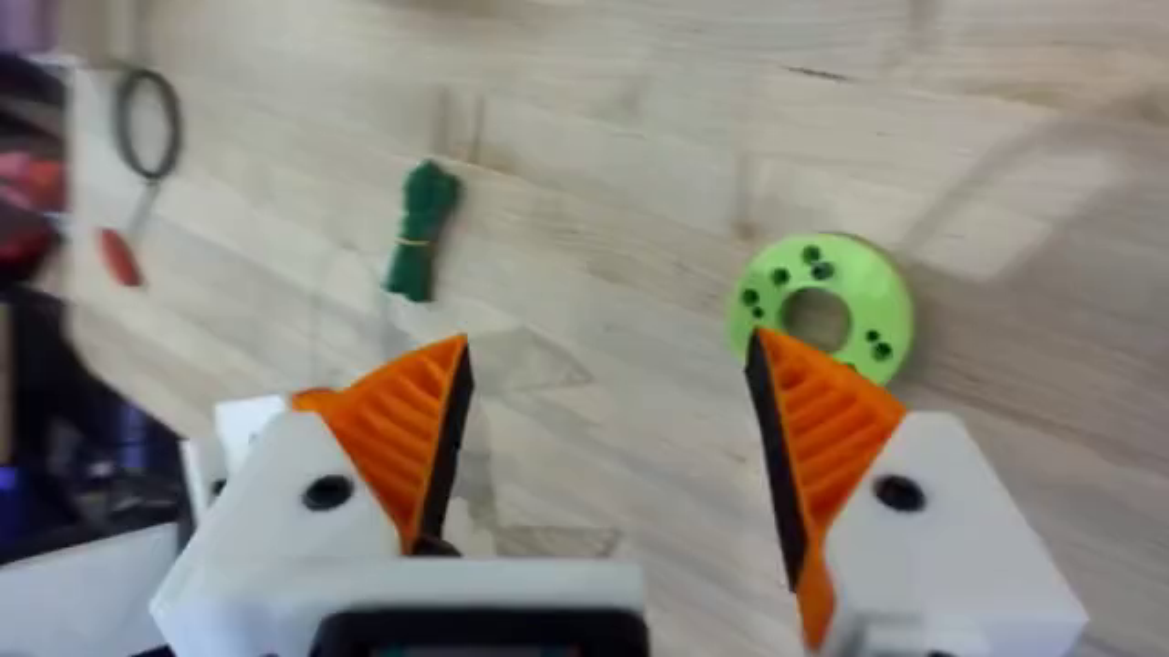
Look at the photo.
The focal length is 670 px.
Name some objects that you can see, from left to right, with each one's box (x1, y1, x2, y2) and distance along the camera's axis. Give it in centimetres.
- black ring: [113, 69, 184, 184], 66.3 cm
- green string bundle: [384, 161, 460, 303], 45.7 cm
- green plastic ring: [725, 234, 913, 385], 32.1 cm

